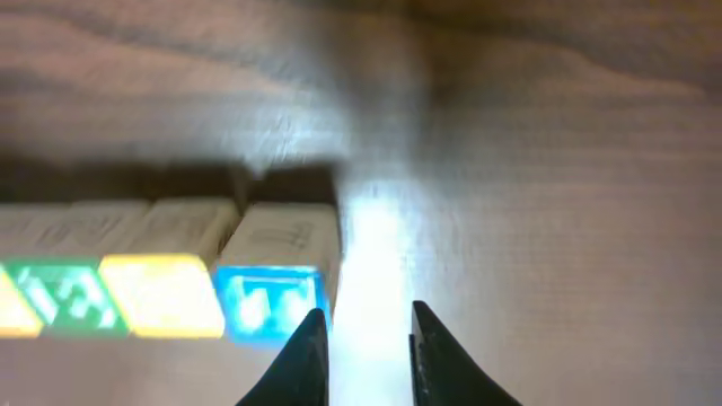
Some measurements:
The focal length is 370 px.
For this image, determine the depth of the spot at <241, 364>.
0.170 m
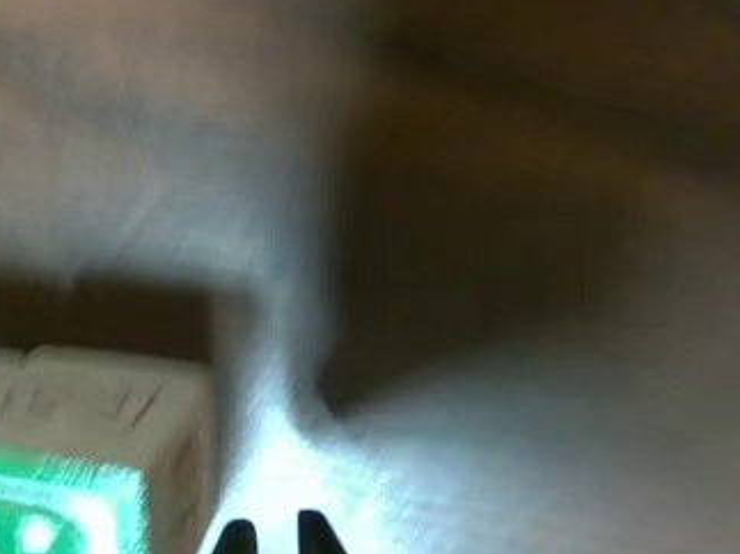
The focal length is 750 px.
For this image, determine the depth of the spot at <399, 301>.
0.105 m
